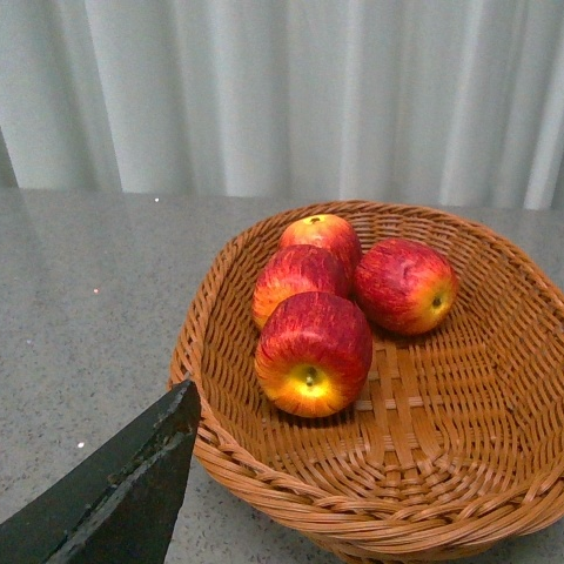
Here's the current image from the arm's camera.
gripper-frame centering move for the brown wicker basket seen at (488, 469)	Right 7 centimetres / down 14 centimetres.
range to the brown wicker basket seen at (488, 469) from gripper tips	18 centimetres.
